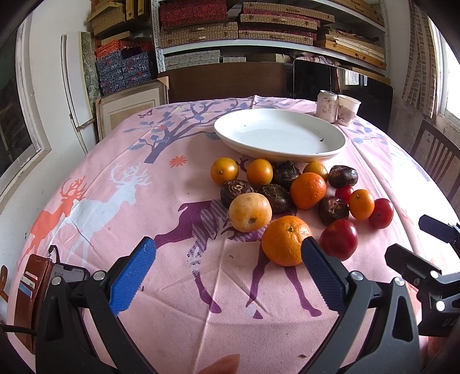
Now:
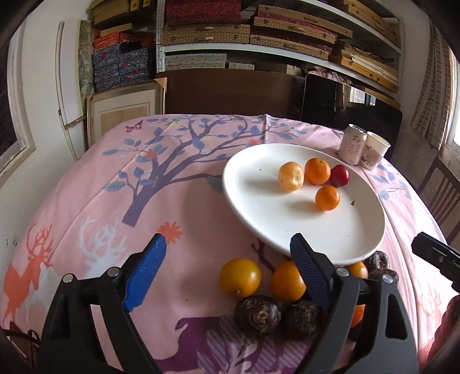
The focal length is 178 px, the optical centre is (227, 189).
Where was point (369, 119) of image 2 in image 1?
[363, 98]
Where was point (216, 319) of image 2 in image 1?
[208, 202]
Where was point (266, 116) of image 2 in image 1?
[255, 96]
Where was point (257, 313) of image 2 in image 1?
[234, 185]
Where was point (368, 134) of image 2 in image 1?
[339, 96]
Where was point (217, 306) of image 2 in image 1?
[209, 194]
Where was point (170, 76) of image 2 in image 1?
[170, 75]
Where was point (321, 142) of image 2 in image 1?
[303, 110]
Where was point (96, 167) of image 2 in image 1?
[119, 140]
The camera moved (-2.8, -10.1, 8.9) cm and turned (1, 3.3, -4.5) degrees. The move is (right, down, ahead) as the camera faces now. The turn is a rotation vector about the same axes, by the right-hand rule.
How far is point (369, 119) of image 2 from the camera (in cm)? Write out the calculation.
Same point in image 1: (363, 98)
Lens distortion: too large to triangulate
Depth by eye ≈ 89.2 cm
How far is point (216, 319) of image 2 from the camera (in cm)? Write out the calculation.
Same point in image 1: (208, 202)
Lens distortion: too large to triangulate
Depth by eye ≈ 12.9 cm
